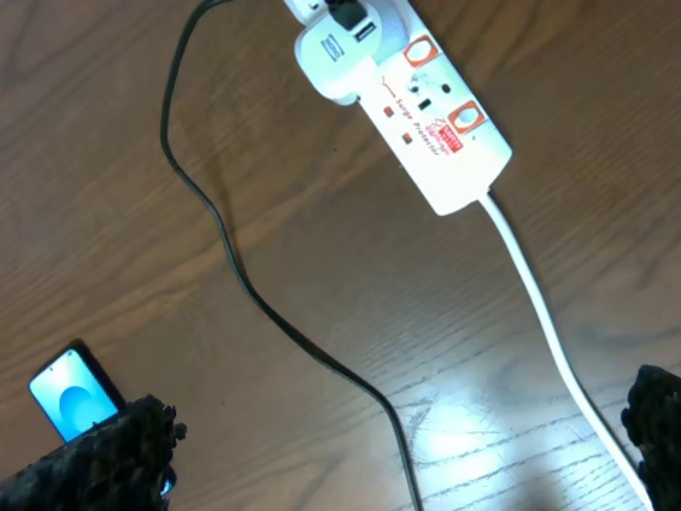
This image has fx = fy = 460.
Operator: Compute the x-y correction (end-effector frame, no approach) needed to point the gripper at the power strip @ column 423, row 108. Give it in inches.
Robot: Right: 1.1 inches; up: 1.2 inches.
Operator: Along the gripper's pointing direction, would the power strip @ column 423, row 108 lie beyond a 5 inches advance? Return a boolean.
Robot: True
Operator: Where does the phone sit laterally compared with the fingertips (inches)?
Robot: Left: 10.8 inches.
Operator: Determine if the end effector, advanced 20 inches along its pointing direction, would still be short of the phone. Return a boolean.
Robot: False
